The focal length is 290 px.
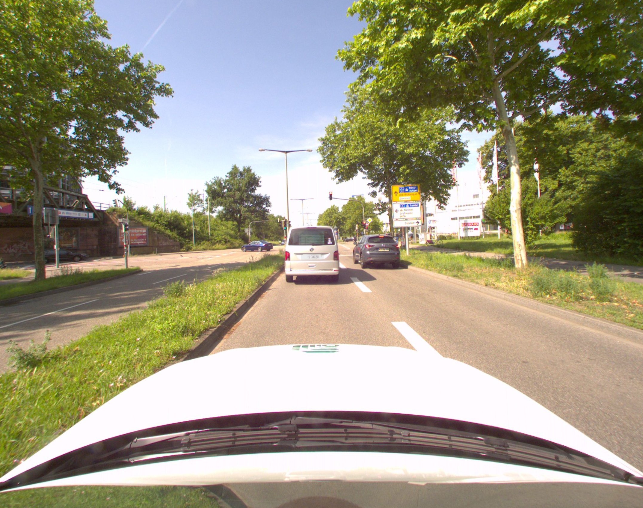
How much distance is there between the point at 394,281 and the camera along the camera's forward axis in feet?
32.5

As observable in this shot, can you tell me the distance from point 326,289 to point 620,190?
44.6 feet

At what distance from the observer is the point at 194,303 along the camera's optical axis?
19.2 feet

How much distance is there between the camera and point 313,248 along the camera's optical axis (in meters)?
9.62

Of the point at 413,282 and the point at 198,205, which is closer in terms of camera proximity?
the point at 413,282

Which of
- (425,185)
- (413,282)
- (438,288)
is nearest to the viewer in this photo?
(438,288)

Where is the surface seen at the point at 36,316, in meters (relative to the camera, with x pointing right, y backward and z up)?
(-6.75, -6.76, -1.45)

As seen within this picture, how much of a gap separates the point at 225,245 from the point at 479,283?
50111 millimetres

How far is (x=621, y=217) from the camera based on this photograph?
12570mm

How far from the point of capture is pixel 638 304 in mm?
5671

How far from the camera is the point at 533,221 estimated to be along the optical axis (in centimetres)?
1975

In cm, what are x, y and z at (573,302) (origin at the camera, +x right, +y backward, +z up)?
(495, -598, -93)

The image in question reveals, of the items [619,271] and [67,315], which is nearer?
[67,315]

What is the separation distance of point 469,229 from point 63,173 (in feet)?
128

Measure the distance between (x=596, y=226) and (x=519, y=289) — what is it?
10.9m

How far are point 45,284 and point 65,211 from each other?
1244 inches

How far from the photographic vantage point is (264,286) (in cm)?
883

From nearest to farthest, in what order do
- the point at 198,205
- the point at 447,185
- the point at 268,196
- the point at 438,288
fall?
the point at 438,288, the point at 447,185, the point at 198,205, the point at 268,196

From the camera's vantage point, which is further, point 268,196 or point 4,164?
point 268,196

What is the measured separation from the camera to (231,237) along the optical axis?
206ft

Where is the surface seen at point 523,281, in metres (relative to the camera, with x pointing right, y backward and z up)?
(5.34, -7.99, -0.70)

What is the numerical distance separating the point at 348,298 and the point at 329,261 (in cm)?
215

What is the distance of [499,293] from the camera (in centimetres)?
736
